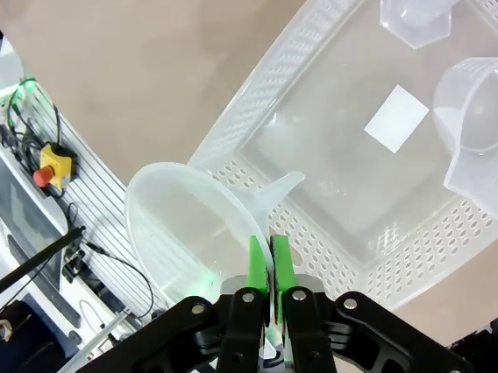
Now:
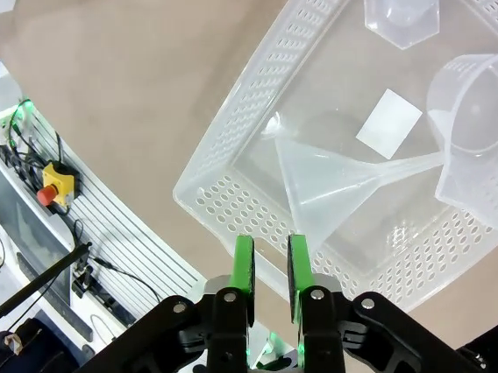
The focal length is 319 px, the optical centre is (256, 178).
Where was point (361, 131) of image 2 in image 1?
[369, 124]
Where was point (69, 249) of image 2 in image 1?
[62, 233]
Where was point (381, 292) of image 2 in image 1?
[379, 283]
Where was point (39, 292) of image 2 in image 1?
[29, 276]
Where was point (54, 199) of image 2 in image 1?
[50, 180]
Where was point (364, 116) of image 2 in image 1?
[373, 110]
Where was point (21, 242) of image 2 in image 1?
[13, 225]
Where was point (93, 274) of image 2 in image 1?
[84, 259]
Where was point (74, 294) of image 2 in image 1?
[63, 279]
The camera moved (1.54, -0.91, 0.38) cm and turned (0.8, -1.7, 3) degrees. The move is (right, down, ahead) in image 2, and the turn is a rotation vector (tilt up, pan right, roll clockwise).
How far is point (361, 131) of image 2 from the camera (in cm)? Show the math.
Same point in image 1: (369, 124)
Lens distortion: too large to triangulate
Estimated depth ≈ 26.3 cm
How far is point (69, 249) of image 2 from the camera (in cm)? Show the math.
Same point in image 1: (62, 233)
Lens distortion: too large to triangulate
Estimated depth ≈ 70.1 cm
